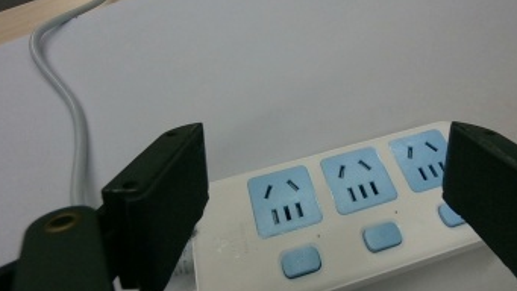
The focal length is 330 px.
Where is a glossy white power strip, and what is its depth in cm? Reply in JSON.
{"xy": [238, 258], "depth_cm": 15.9}
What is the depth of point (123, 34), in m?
0.30
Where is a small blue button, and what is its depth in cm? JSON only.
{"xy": [381, 235], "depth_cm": 16.3}
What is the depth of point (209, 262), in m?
0.16
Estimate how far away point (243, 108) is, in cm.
24.8
